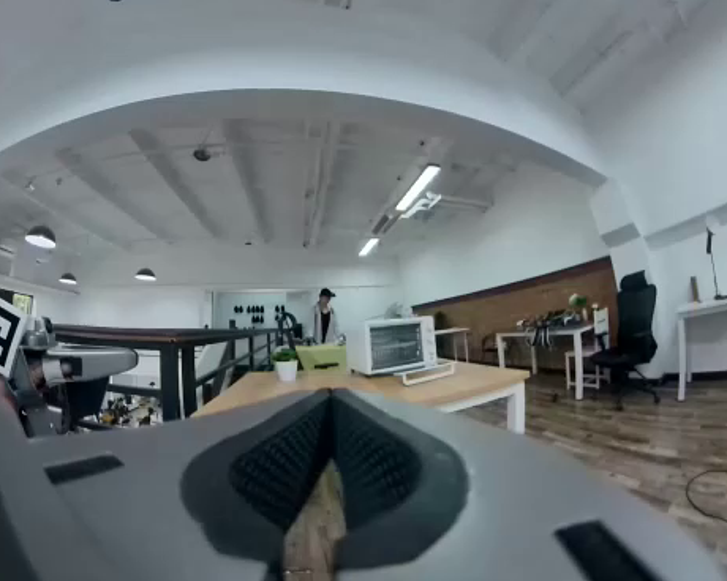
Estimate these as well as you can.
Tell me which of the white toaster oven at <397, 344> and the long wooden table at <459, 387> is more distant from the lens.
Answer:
The white toaster oven is the more distant one.
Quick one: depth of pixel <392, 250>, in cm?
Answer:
Its depth is about 698.6 centimetres.
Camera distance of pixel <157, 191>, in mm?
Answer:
3459 millimetres or so.
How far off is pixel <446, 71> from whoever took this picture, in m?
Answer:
The depth is 1.247 metres.
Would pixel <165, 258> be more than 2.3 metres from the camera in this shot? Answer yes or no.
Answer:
Yes.
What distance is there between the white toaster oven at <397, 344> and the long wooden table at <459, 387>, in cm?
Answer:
44.2 centimetres
